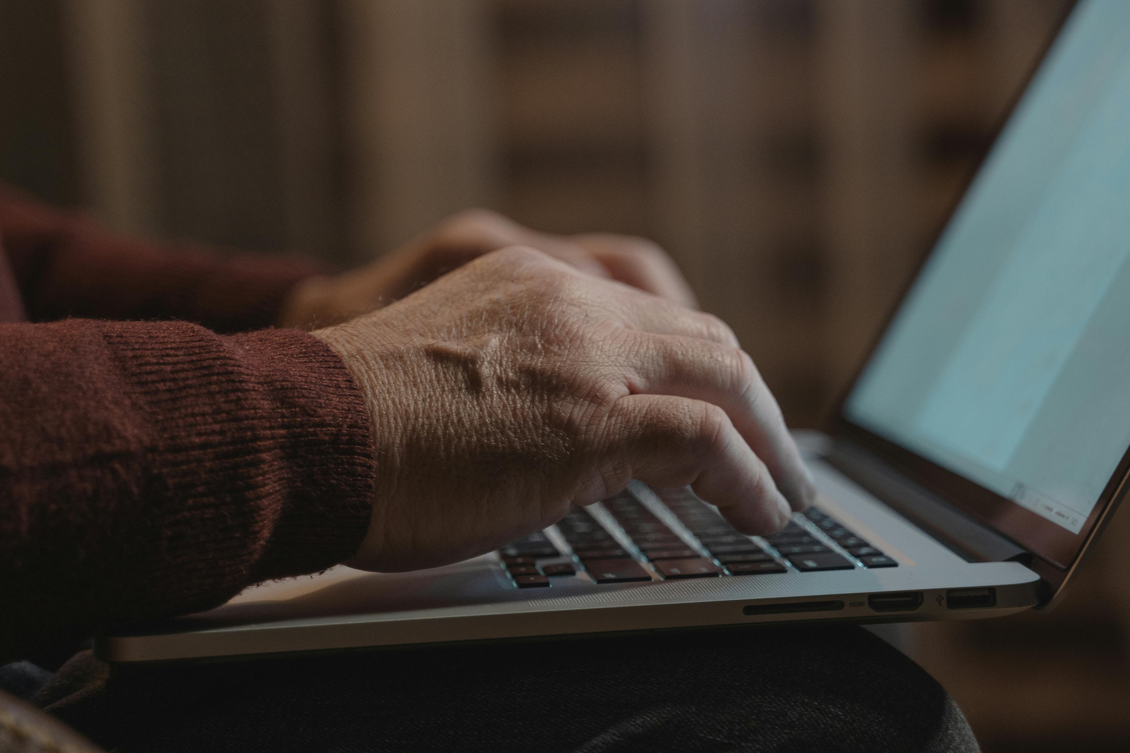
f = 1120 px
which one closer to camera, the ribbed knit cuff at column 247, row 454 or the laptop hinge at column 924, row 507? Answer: The ribbed knit cuff
